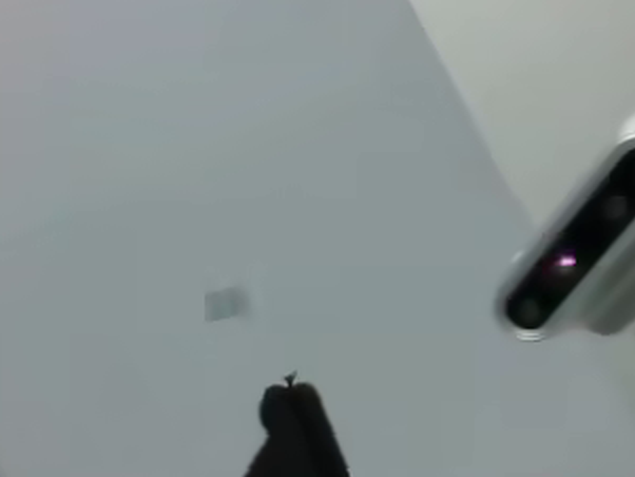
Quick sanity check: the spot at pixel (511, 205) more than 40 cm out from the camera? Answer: yes
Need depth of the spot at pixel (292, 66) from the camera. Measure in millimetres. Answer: about 849 mm
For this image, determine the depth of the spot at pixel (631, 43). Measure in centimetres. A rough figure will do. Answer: about 84 cm
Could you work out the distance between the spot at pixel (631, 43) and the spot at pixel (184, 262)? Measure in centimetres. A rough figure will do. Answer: about 32 cm
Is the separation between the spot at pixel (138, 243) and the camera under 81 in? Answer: yes
